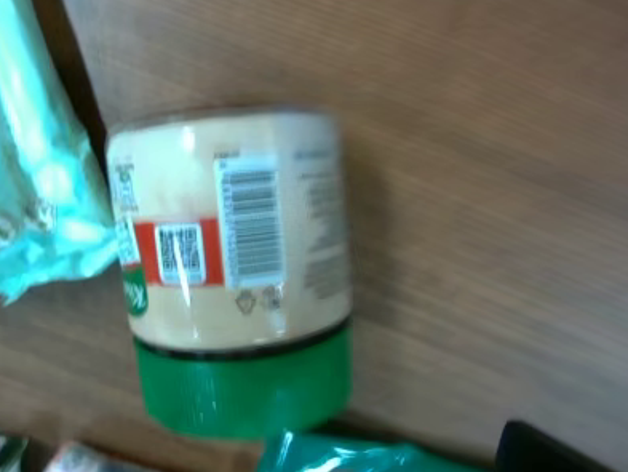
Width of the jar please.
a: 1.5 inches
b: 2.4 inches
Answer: b
